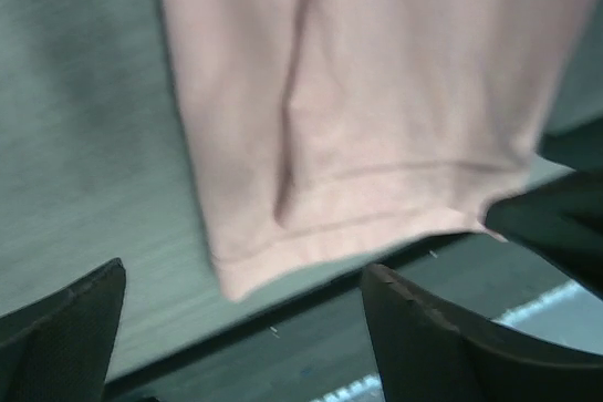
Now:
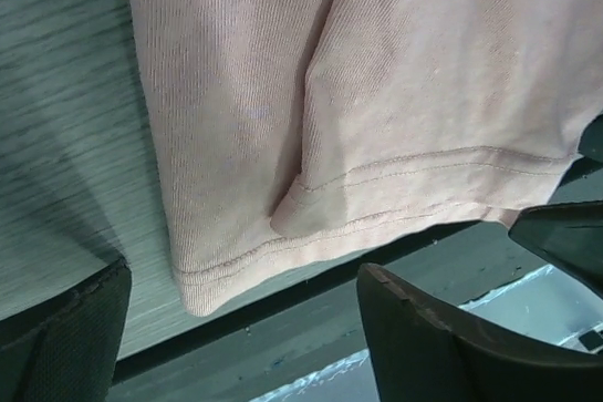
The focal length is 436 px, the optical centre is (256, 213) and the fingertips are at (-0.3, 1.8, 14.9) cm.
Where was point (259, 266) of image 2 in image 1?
[274, 259]
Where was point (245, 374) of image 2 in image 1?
[276, 381]
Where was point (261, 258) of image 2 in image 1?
[275, 252]
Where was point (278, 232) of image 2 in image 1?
[284, 227]
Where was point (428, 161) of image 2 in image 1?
[396, 173]
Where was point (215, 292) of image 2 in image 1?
[243, 280]
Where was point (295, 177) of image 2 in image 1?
[290, 183]
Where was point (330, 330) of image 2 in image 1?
[352, 340]
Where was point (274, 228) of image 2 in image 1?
[281, 225]
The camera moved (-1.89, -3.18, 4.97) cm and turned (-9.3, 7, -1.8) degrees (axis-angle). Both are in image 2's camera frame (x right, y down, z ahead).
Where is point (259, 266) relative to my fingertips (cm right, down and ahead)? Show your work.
Match in image 1: (274, 259)
Lens distortion: small
With the camera's turn undone = (274, 259) rotated by (9.3, -7, 1.8) degrees = (220, 188)
Shift in y = 188 - 266 = -78 px
Pixels from centre = 188 - 213 = -25 px
Depth = (focal length * move down - pixels from centre * move ahead) / shift = (436 * (-3.18) - (-25) * 4.97) / (-78) = (-1386.48 - (-124.25)) / (-78) = -1262.23 / (-78) = 16.2 cm
Right of the camera = (x - centre x) * depth / focal length = (259 - 256) * 16.2 / 436 = 0.1 cm
Down from the camera = (y - centre y) * depth / focal length = (266 - 213) * 16.2 / 436 = 2.0 cm
Offset = (right, down, depth) - fingertips = (0.1, 2.0, 16.2) - (-0.3, 1.8, 14.9) = (0.4, 0.2, 1.3) cm
Between the fingers? maybe
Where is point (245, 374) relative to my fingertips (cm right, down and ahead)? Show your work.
Match in image 1: (276, 381)
Lens distortion: small
With the camera's turn undone = (276, 381) rotated by (9.3, -7, 1.8) degrees = (219, 304)
Shift in y = 304 - 374 = -70 px
Pixels from centre = 304 - 213 = 91 px
Depth = (focal length * move down - pixels from centre * move ahead) / shift = (436 * (-3.18) - 91 * 4.97) / (-70) = (-1386.48 - 452.27) / (-70) = -1838.75 / (-70) = 26.3 cm
Right of the camera = (x - centre x) * depth / focal length = (245 - 256) * 26.3 / 436 = -0.7 cm
Down from the camera = (y - centre y) * depth / focal length = (374 - 213) * 26.3 / 436 = 9.7 cm
Offset = (right, down, depth) - fingertips = (-0.7, 9.7, 26.3) - (-0.3, 1.8, 14.9) = (-0.4, 7.9, 11.4) cm
Between the fingers? no
